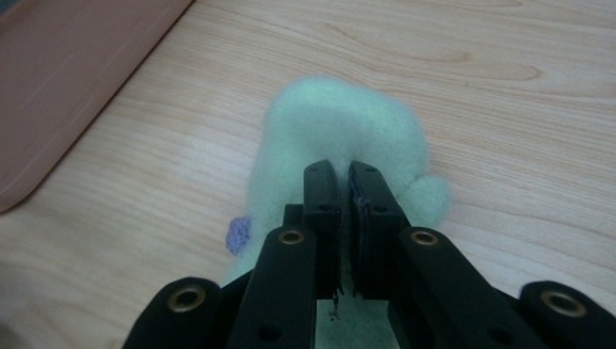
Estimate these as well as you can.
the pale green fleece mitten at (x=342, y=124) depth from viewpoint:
9 cm.
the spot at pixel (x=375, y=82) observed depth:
20 cm.
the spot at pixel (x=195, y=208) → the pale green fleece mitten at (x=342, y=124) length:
11 cm.
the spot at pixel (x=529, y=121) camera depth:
18 cm.
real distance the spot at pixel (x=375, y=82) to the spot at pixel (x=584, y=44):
14 cm.
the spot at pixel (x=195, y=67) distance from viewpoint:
22 cm.
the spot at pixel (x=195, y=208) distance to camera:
17 cm.
